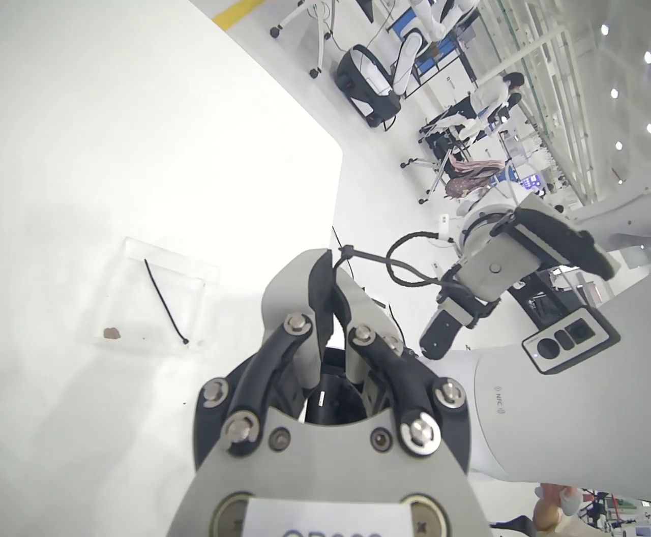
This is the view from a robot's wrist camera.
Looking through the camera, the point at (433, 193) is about 320.5 cm away.
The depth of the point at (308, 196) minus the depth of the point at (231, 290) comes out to 17.6 cm.
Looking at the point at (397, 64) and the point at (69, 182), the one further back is the point at (397, 64).
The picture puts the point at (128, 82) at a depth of 29.5 cm.
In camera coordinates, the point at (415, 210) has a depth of 270.8 cm.
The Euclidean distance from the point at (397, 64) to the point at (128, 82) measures 261.5 cm.
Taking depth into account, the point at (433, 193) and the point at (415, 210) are 73.0 cm apart.
